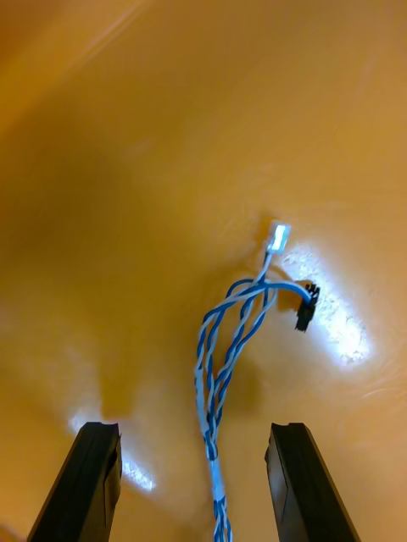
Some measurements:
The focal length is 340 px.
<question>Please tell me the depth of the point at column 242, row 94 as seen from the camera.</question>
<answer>8.9 cm.</answer>
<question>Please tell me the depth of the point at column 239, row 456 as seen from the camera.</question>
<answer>12.4 cm.</answer>
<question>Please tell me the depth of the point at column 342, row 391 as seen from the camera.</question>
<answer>11.9 cm.</answer>
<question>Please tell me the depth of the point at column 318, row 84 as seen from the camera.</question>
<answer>9.0 cm.</answer>
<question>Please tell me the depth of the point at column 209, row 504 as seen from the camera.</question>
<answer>13.1 cm.</answer>
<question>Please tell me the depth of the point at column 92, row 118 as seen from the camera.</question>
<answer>8.7 cm.</answer>
